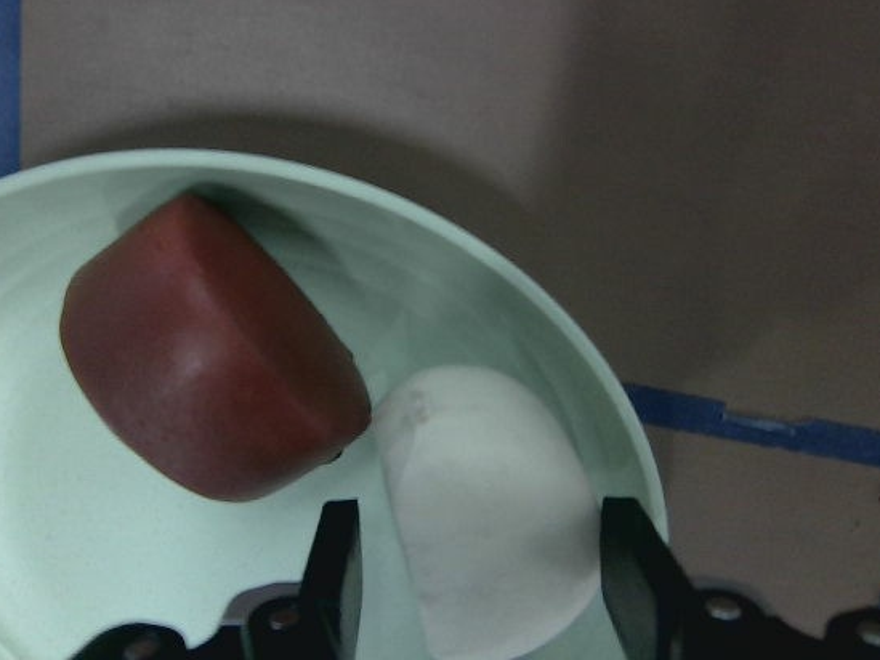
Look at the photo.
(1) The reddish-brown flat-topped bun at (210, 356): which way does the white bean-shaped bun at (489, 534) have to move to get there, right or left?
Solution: left
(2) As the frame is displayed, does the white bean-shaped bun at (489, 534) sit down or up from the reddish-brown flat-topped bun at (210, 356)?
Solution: down
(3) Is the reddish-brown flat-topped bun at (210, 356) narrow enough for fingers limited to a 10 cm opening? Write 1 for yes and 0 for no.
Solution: 1
